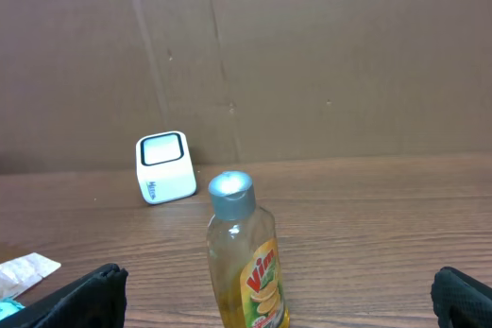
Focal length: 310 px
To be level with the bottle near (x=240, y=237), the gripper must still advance 10.9 cm.
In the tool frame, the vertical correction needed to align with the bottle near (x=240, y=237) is 6.6 cm down.
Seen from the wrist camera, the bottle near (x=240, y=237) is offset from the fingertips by 3.5 cm to the left.
